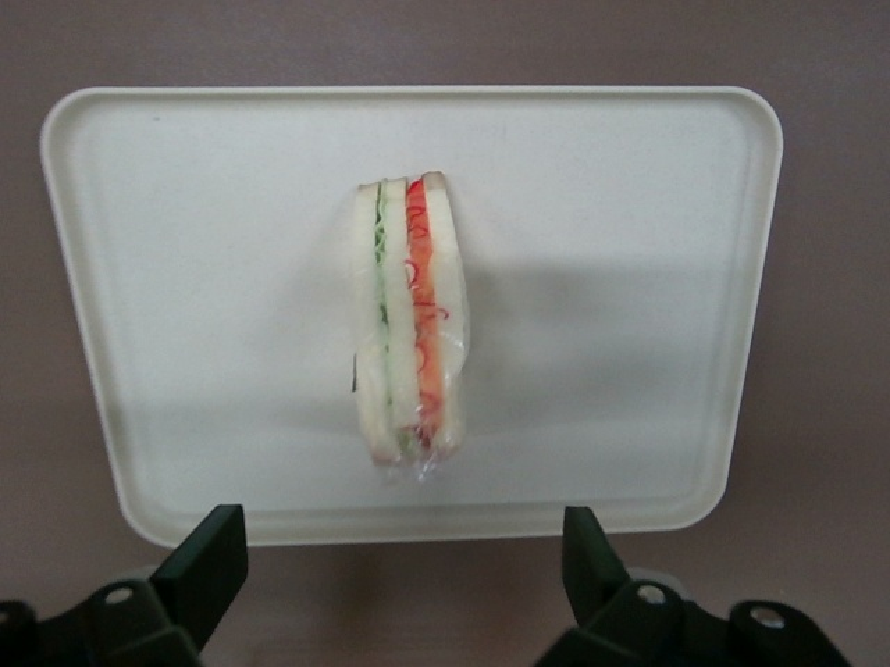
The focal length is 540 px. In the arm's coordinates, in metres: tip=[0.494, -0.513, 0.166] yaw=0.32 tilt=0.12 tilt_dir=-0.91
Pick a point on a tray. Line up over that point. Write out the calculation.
Tray: at (181, 278)
Spot straight below the gripper: (412, 428)
Offset right in the picture ≈ -0.128 m
Offset up in the picture ≈ 0.048 m
Picture right, in the arm's axes = (cos(yaw), sin(yaw)) = (cos(0.32), sin(0.32)) = (0.949, 0.315)
Picture up, in the arm's axes = (-sin(yaw), cos(yaw)) = (-0.315, 0.949)
Move = offset right * picture right + offset up * picture up = -0.128 * (0.949, 0.315) + 0.048 * (-0.315, 0.949) = (-0.137, 0.005) m
Target = tip + move = (0.494, -0.513) + (-0.137, 0.005) = (0.357, -0.508) m
Length of the move = sqrt((-0.137)^2 + 0.005^2) = 0.137 m
Lined up before the move (within 0.02 m)? 0.137 >= 0.02, so no
